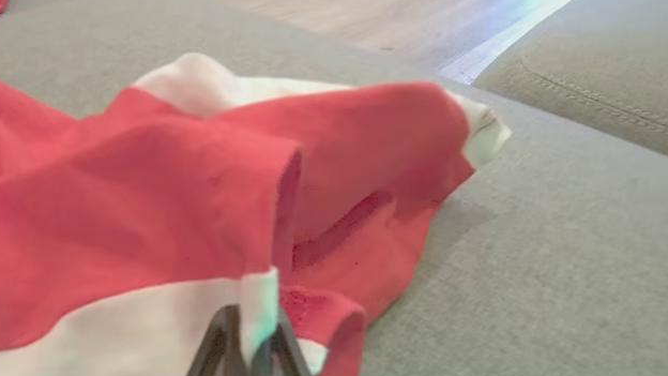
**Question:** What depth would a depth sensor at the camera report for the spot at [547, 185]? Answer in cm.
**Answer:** 23.2

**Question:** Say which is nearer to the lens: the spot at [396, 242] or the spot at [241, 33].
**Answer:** spot at [396, 242]

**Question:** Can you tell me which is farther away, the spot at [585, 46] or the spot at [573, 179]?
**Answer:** spot at [585, 46]

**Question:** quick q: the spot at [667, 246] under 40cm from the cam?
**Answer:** yes

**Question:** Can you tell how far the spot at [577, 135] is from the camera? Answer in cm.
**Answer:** 29.5

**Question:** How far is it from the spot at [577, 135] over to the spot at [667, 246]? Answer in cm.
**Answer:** 9.8

